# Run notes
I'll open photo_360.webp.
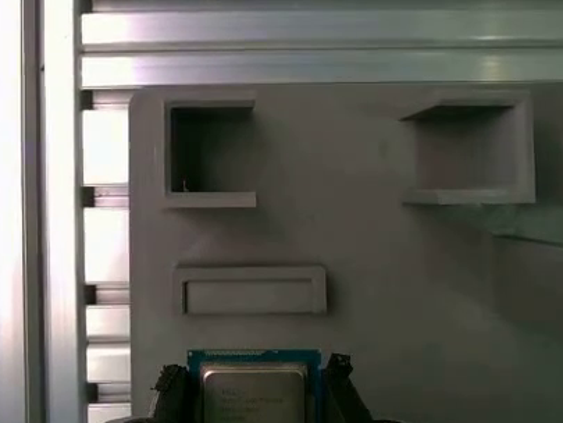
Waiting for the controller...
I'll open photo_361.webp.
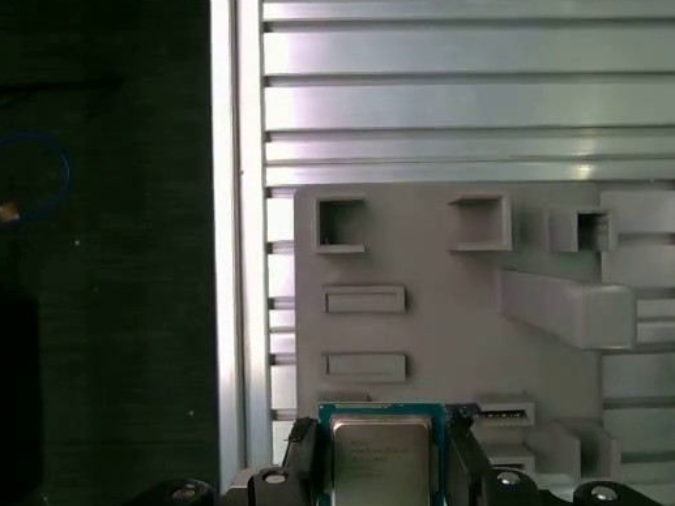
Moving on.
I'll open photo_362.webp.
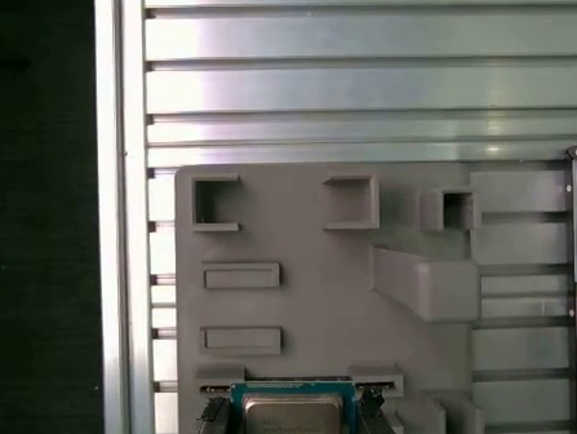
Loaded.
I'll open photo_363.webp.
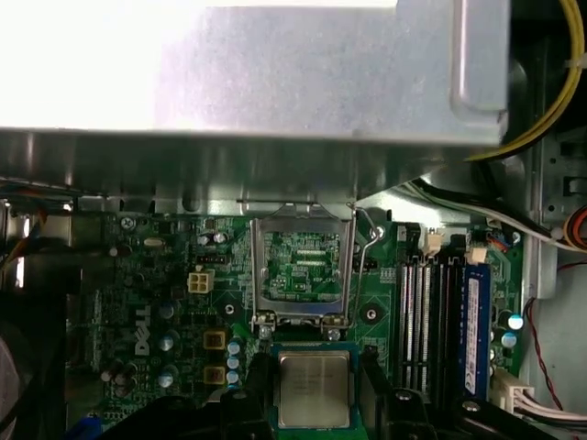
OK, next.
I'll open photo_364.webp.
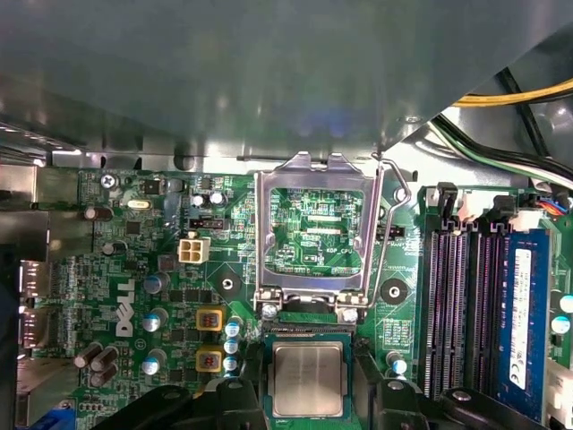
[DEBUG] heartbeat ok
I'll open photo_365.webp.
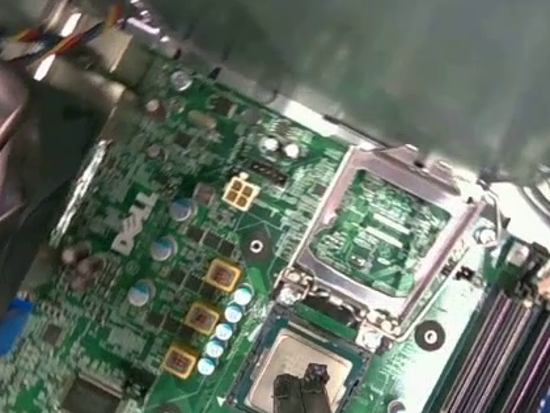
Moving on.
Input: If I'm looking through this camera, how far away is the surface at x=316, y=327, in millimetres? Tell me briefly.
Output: 199mm from the camera.
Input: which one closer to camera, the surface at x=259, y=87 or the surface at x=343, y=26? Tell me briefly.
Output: The surface at x=343, y=26 is closest.
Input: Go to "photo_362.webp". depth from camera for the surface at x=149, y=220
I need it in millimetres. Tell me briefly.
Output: It's about 379mm away.
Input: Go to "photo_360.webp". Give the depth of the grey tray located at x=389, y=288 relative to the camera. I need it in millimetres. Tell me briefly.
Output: 229mm from the camera.
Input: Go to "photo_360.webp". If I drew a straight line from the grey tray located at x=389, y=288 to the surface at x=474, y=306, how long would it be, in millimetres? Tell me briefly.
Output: Approximately 35mm.
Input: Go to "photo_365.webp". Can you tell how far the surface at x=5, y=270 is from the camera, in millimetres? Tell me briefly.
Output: I'd estimate 149mm.
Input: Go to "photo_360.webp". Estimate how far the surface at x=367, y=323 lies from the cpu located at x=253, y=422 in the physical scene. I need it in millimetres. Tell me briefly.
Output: Estimated: 86mm.
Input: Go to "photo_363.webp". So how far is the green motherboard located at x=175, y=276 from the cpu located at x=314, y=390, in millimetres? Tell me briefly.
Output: About 93mm.
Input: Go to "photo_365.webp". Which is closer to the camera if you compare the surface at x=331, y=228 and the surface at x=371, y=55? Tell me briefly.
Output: The surface at x=371, y=55 is nearer.
